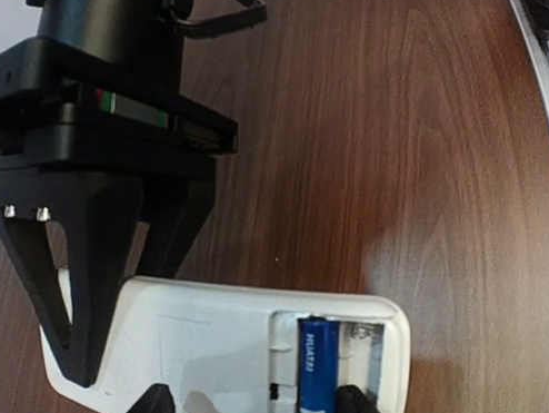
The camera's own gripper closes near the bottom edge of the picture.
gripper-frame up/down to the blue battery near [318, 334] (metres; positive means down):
-0.023
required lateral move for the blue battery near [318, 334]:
right
